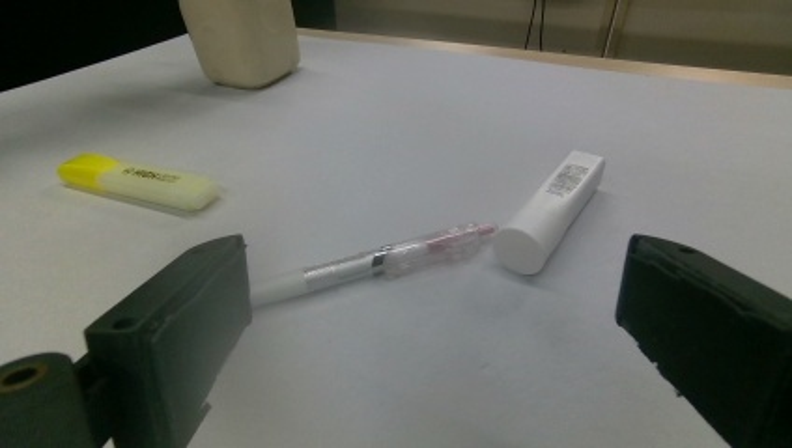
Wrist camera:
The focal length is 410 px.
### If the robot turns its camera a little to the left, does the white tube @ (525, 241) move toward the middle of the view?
No.

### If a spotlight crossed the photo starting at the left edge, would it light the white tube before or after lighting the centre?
After.

